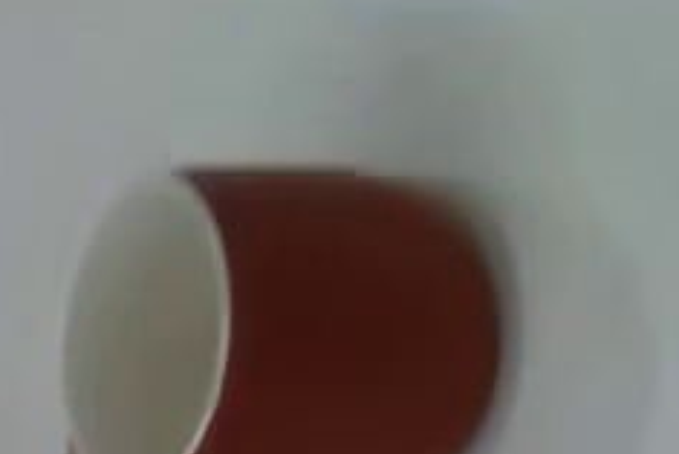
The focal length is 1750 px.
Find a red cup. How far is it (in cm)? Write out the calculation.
Pixel: (281, 345)
Edge pixels: (62, 344), (498, 344)
Size in pixels = 498 - 62 = 436 px
Physical size ≈ 11.2 cm
Distance from the camera = focal length * physical size / size in pixels = 1750 * 11.2 / 436 = 45.0 cm
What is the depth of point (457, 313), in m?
0.45
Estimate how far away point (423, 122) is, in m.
0.50
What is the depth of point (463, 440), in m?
0.46
